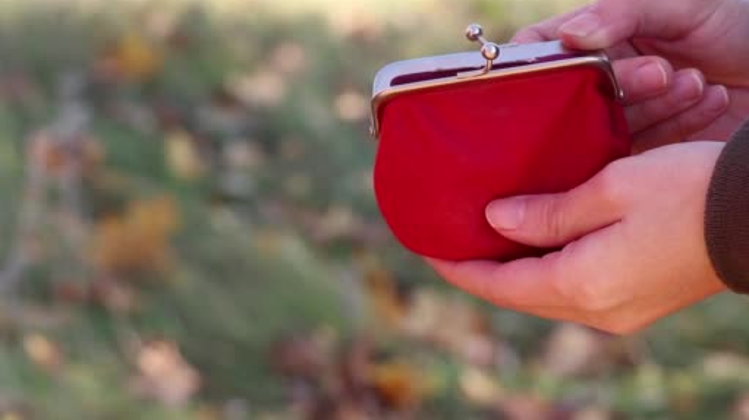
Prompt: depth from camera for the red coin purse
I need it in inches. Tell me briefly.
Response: 27.3 inches from the camera.

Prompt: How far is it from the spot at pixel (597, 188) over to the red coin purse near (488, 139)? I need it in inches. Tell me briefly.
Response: Approximately 1.8 inches.

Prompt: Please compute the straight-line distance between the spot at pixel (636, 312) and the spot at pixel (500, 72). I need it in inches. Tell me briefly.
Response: About 4.2 inches, straight-line.

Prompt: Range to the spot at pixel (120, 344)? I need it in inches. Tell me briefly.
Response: About 40.5 inches.

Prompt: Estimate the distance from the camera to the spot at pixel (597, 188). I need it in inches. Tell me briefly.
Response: The camera is 27.0 inches from the spot at pixel (597, 188).

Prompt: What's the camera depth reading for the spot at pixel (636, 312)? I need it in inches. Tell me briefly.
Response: It's roughly 27.4 inches from the lens.

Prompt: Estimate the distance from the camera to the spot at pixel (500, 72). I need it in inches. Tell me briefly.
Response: Depth: 27.2 inches.

